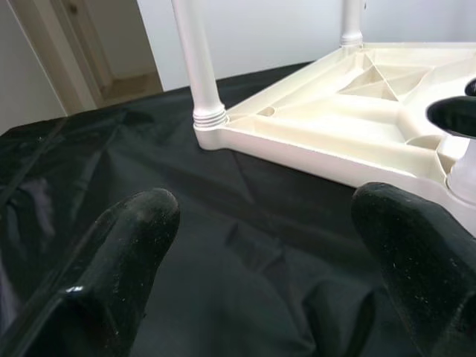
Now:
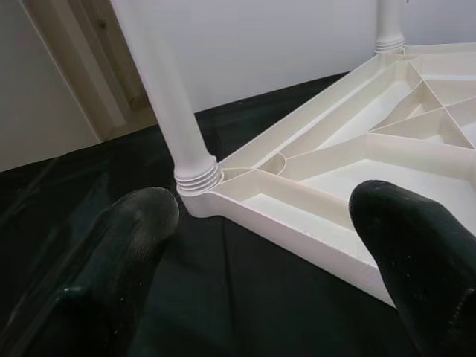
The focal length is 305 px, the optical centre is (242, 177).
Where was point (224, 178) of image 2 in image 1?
[230, 120]
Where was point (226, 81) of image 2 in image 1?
[220, 61]
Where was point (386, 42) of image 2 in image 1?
[349, 38]
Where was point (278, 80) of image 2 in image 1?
[262, 64]
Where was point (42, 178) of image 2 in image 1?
[64, 129]
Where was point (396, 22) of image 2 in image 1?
[356, 23]
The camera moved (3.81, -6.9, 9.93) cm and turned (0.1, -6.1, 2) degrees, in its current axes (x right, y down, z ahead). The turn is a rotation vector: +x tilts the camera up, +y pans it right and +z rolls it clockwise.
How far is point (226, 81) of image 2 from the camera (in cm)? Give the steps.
Same point in image 1: (220, 61)
Lens distortion: small
Corrected for the turn = (220, 61) rotated by (-0.1, 6.1, -2) degrees = (248, 62)
Disparity in x = 248 - 226 = 22 px
Pixels from centre = 248 - 242 = 6 px
Depth = (focal length * move right - pixels from centre * move ahead) / disparity = (305 * 3.81 - 6 * 9.93) / 22 = (1162.05 - 59.58) / 22 = 1102.47 / 22 = 50.1 cm
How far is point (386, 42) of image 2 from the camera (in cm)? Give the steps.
Same point in image 1: (349, 38)
Lens distortion: small
Corrected for the turn = (349, 38) rotated by (-0.1, 6.1, -2) degrees = (382, 28)
Disparity in y = 28 - 42 = -14 px
Pixels from centre = 28 - 177 = -149 px
Depth = (focal length * move down - pixels from centre * move ahead) / disparity = (305 * (-6.9) - (-149) * 9.93) / (-14) = (-2104.5 - (-1479.57)) / (-14) = -624.93 / (-14) = 44.6 cm
